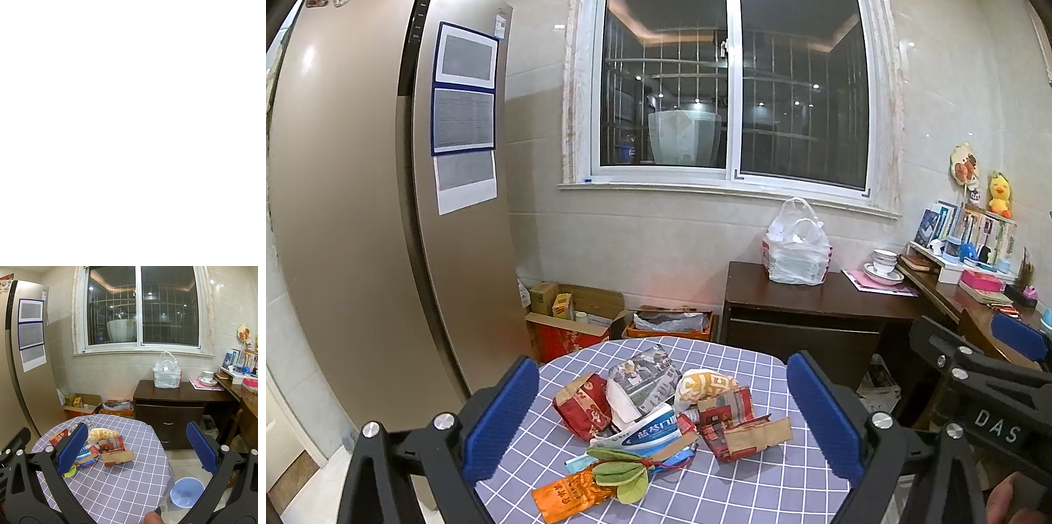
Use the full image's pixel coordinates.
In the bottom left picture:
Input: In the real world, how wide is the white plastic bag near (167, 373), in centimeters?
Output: 25.1 cm.
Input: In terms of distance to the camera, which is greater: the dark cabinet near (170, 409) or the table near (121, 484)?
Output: The dark cabinet.
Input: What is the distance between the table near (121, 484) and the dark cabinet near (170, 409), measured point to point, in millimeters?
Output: 698 mm.
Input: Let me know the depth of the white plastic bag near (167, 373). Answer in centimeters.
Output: 101.1 cm.
